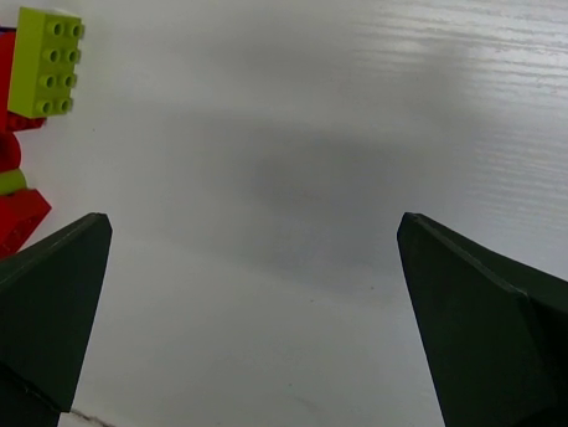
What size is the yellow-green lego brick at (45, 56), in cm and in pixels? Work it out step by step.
Physical span ~ 6.3 cm
Opposite edges: (36, 117), (52, 13)
Span in pixels = sqrt((52 - 36)**2 + (117 - 13)**2) = 105 px
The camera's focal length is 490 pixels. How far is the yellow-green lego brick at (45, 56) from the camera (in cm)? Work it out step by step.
Distance from the camera = focal length * physical span / span in pixels = 490 * 6.3 / 105 = 29.4 cm
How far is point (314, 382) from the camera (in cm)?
29.1
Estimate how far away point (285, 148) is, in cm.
27.3
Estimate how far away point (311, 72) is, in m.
0.261
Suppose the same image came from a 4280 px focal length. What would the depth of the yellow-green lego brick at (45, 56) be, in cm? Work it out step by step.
Distance from the camera = focal length * physical span / span in pixels = 4280 * 6.3 / 105 = 256.8 cm
